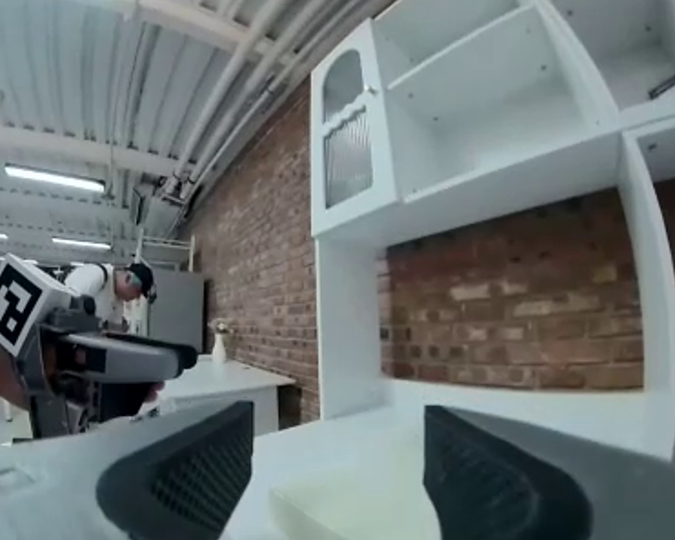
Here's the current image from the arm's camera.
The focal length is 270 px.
> Tell me the distance between the camera and pixel (382,193). Give it in centimeters. Just the number.
57.8
> closest to cam between pixel (388,50) and pixel (373,500)?
pixel (373,500)
> How far back from the lens is pixel (111,144) (centimeters)? Just the number.
241.4
> Camera-to-pixel (446,142) range (centimeters)? Just the number.
73.8
> Of pixel (393,315) and pixel (328,295), which sits deeper in the scene?
pixel (393,315)
> Between pixel (373,500) and pixel (446,142), how far is it (centimeters)? Just the number.
87.1
